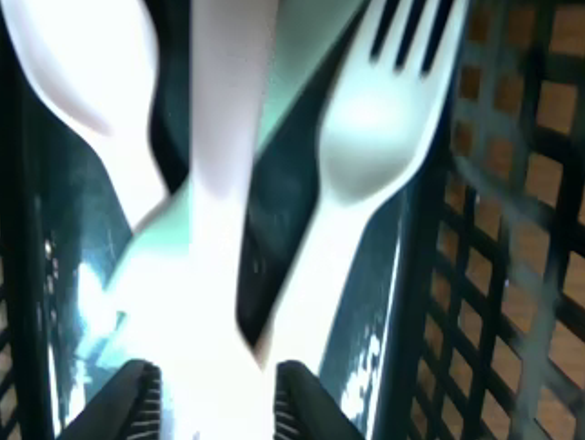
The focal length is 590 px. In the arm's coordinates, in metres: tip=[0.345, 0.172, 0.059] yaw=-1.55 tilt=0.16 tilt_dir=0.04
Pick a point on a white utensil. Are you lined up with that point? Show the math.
White utensil: at (75, 10)
Where the gripper would land: (213, 290)
Offset right in the image ≈ -0.032 m
Offset up in the image ≈ 0.063 m
Image right, in the arm's axes = (cos(yaw), sin(yaw)) = (cos(-1.55), sin(-1.55)) = (0.021, -1.000)
Image up, in the arm's axes = (-sin(yaw), cos(yaw)) = (1.000, 0.021)
Move = offset right × image right + offset up × image up = -0.032 × (0.021, -1.000) + 0.063 × (1.000, 0.021) = (0.062, 0.033) m
Goal = tip + move = (0.345, 0.172) + (0.062, 0.033) = (0.407, 0.205) m
Distance to move = √(0.062² + 0.033²) = 0.070 m
Lined up (within 0.02 m)? 0.070 ≥ 0.02, so no
